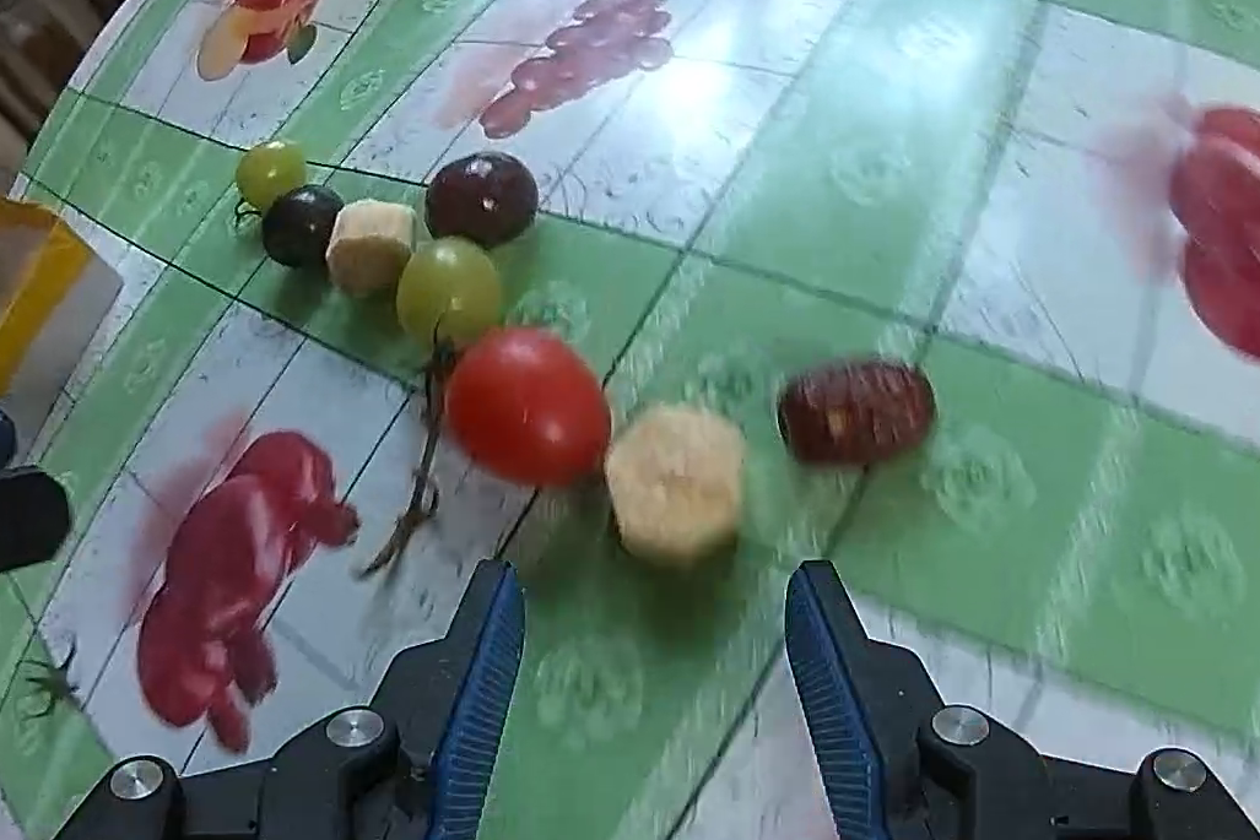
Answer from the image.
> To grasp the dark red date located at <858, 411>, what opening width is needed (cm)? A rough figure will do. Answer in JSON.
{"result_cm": 2}
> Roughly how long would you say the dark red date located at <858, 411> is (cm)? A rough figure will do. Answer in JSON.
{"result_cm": 3}
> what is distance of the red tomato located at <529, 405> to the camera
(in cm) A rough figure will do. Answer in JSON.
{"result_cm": 14}
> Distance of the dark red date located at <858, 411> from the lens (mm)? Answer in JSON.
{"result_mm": 135}
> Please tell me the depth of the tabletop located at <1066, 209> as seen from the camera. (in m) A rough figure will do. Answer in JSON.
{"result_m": 0.16}
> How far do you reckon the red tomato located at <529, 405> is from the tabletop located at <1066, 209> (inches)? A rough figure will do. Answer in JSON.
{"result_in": 5}
